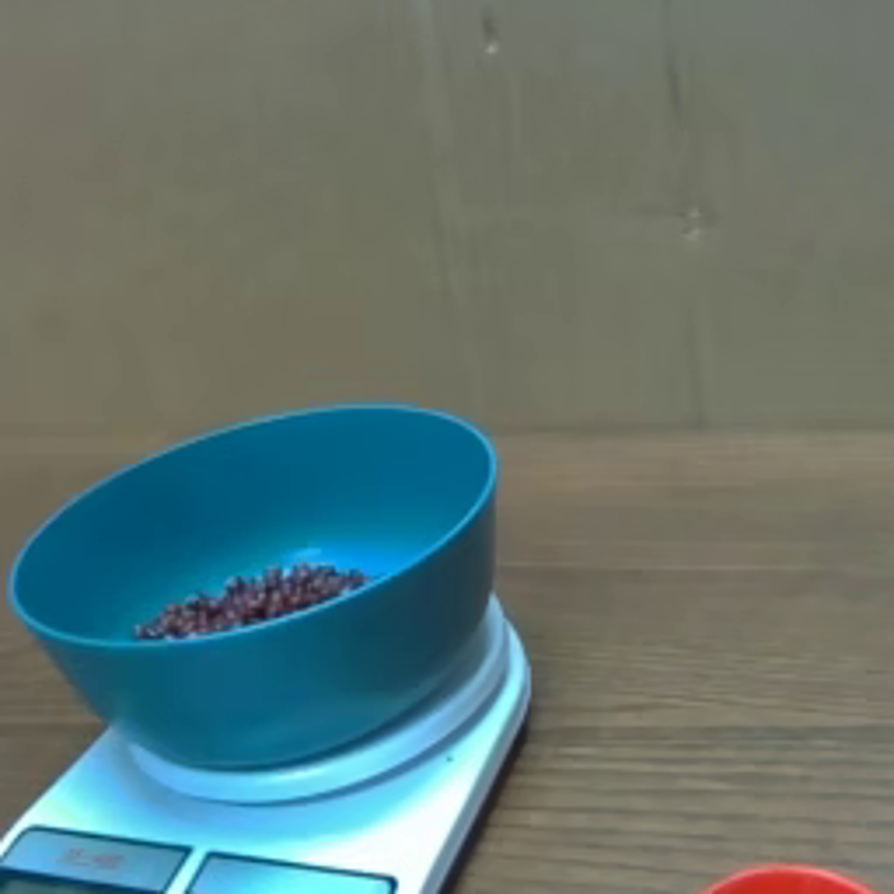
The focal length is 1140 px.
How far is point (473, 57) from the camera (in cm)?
60.4
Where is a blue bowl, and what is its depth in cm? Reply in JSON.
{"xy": [357, 483], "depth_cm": 46.6}
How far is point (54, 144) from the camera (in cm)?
71.5
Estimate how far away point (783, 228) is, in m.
0.590
